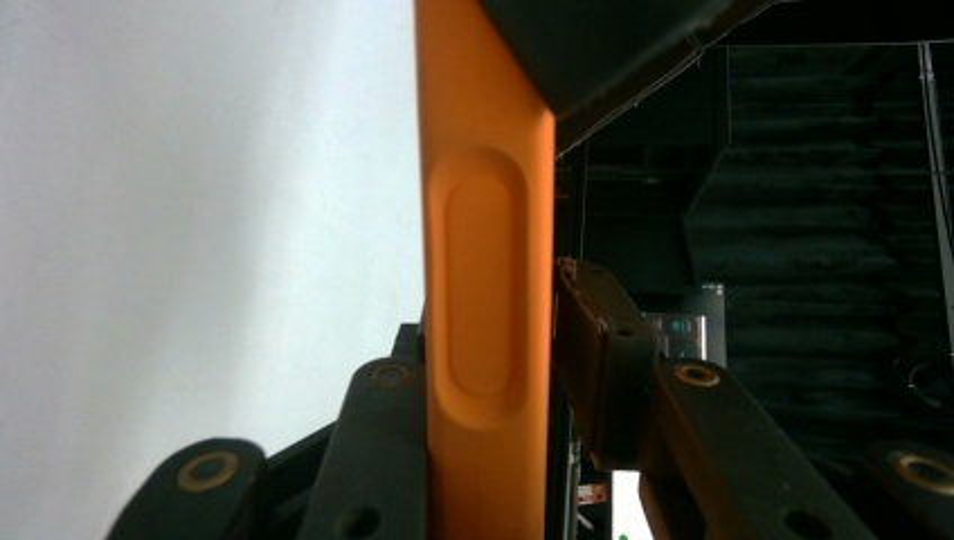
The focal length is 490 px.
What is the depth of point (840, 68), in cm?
255.6
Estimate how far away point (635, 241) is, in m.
2.058
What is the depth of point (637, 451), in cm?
7.7
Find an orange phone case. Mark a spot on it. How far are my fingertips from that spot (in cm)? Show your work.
Where the fingertips would meet: at (514, 297), depth: about 11.2 cm
Orange phone case: at (484, 115), depth: about 4.7 cm
Forward = object depth - fingertip depth = 4.7 - 11.2 = -6.5 cm
Right of the fingertips: about -0.8 cm
Down from the fingertips: about -2.1 cm
Total distance = sqrt(forward^2 + right^2 + down^2) = sqrt((-6.5)^2 + (-0.8)^2 + (-2.1)^2) = 6.9 cm
